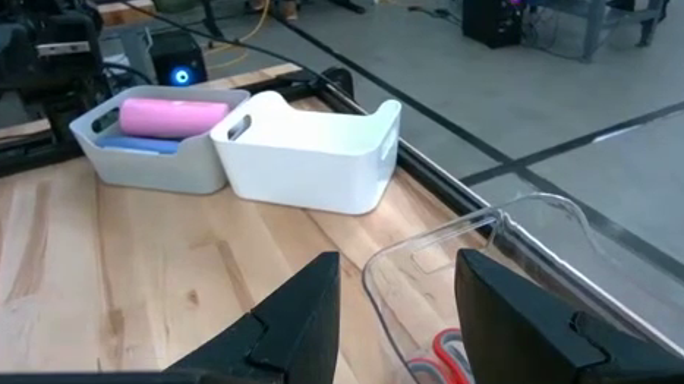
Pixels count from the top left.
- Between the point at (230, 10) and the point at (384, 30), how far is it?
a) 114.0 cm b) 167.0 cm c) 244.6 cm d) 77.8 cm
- b
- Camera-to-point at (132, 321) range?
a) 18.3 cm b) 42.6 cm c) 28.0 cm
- b
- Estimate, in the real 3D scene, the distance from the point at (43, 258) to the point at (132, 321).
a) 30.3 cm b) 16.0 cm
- b
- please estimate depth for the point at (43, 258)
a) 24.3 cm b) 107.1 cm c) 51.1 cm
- c
